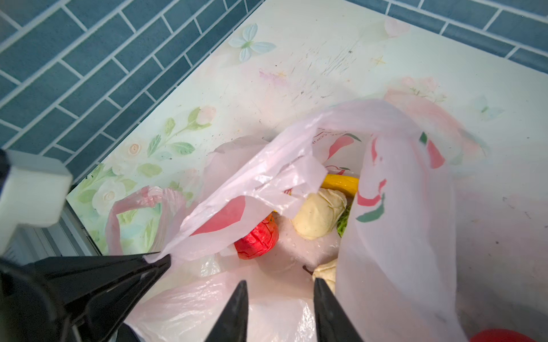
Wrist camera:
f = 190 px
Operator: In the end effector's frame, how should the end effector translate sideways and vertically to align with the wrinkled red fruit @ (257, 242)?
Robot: 2.4 cm left / 9.6 cm down
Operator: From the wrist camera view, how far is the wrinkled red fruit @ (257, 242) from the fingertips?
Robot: 16.1 cm
